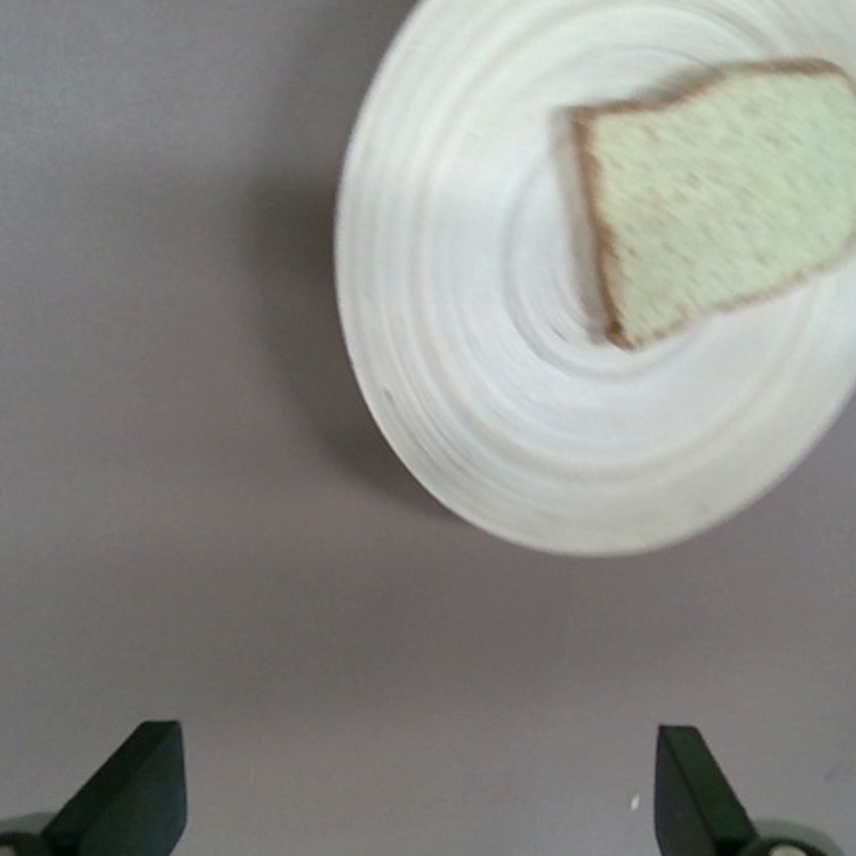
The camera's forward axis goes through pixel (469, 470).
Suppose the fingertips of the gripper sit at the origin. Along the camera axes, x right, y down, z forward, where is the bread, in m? 0.140, -0.200, 0.229
